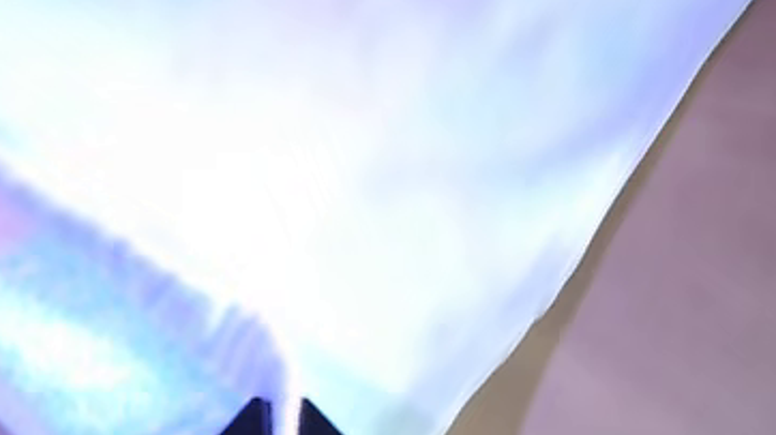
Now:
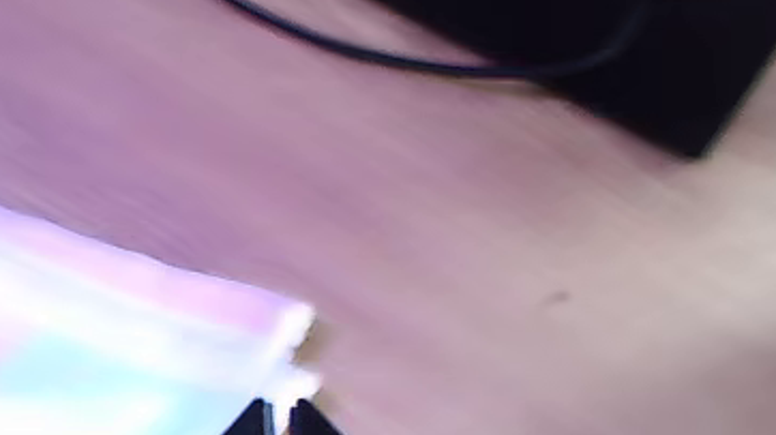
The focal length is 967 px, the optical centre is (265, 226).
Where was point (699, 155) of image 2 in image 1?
out of view
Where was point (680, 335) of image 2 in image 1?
out of view
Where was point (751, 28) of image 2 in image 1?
out of view
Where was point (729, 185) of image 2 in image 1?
out of view
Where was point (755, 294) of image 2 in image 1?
out of view
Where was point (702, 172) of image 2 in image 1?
out of view
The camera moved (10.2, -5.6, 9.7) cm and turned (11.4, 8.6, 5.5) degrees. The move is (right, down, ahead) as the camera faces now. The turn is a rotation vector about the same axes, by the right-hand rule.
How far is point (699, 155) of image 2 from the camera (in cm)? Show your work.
In image 1: out of view, so can't triangulate
Estimated depth ≈ 30.2 cm
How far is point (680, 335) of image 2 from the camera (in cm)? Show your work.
In image 1: out of view, so can't triangulate
Estimated depth ≈ 27.2 cm
